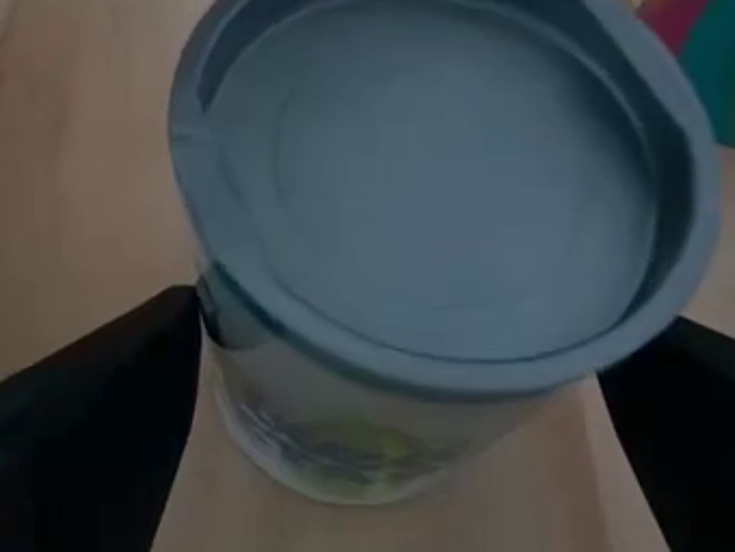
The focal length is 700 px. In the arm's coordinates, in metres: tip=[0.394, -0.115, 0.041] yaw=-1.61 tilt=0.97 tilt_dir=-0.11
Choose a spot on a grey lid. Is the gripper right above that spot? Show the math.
Grey lid: at (444, 180)
Going straight down, the gripper lands at: (412, 330)
Error right in the image ~ -0.002 m
Error up in the image ~ 0.004 m
Image right, in the arm's axes = (cos(yaw), sin(yaw)) = (cos(-1.61), sin(-1.61)) = (-0.039, -0.999)
Image up, in the arm's axes = (-sin(yaw), cos(yaw)) = (0.999, -0.039)
Move = error right * image right + error up * image up = -0.002 * (-0.039, -0.999) + 0.004 * (0.999, -0.039) = (0.004, 0.002) m
New position = tip + move = (0.394, -0.115) + (0.004, 0.002) = (0.398, -0.113) m
Length of the move = sqrt(0.004**2 + 0.002**2) = 0.004 m
Lined up (within 0.02 m)? 0.004 < 0.02, so yes
